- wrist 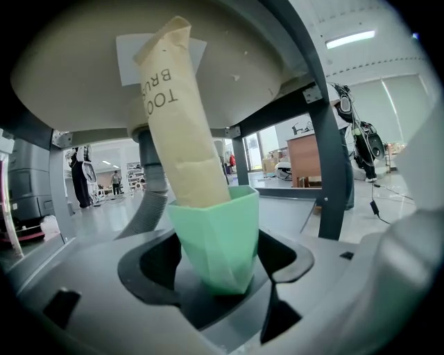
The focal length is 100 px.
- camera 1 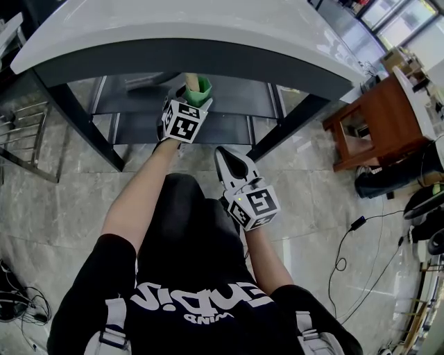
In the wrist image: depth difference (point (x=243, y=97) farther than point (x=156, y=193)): 4 cm
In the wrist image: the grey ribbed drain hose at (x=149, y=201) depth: 11 cm
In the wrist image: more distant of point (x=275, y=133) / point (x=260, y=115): point (x=275, y=133)
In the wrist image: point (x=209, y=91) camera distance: 12 cm
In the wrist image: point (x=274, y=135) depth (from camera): 377 cm
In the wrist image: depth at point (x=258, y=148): 450 cm
